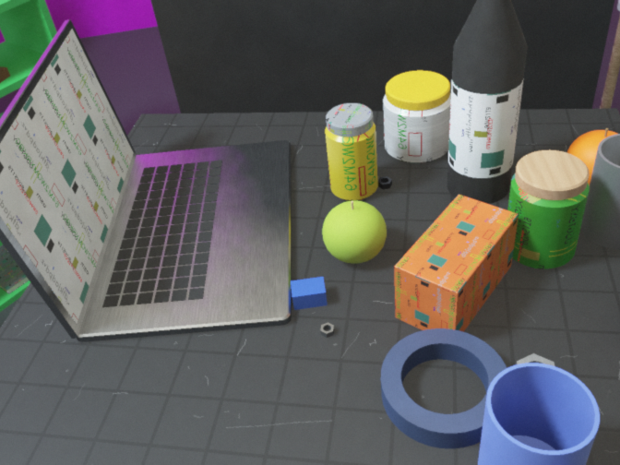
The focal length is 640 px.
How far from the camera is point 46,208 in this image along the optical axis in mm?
655

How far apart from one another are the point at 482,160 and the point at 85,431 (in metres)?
0.507

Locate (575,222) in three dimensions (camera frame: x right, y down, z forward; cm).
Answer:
(26.6, -1.0, 64.9)

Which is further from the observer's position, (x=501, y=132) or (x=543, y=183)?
(x=501, y=132)

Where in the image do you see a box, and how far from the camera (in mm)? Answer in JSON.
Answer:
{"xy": [455, 266], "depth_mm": 603}

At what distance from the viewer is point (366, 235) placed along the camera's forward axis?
26.94 inches

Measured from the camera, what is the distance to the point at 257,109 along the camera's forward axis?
1201 millimetres

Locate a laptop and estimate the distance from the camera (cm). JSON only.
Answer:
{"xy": [132, 213], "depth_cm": 81.9}

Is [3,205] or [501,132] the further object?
[501,132]

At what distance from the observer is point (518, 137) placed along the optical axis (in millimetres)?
880

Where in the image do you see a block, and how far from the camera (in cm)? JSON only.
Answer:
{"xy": [308, 292], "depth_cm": 67.2}

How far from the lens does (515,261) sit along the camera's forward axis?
27.70 inches

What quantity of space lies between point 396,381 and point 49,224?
14.95 inches

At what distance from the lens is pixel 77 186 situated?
0.730 meters

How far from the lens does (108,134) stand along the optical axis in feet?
2.759

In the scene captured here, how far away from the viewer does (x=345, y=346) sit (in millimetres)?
639

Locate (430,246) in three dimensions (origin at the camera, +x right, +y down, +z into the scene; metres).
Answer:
(0.117, 0.014, 0.627)

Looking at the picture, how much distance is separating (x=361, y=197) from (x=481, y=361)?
0.944 feet

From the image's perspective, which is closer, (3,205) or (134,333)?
(3,205)

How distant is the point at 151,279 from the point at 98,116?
0.791 ft
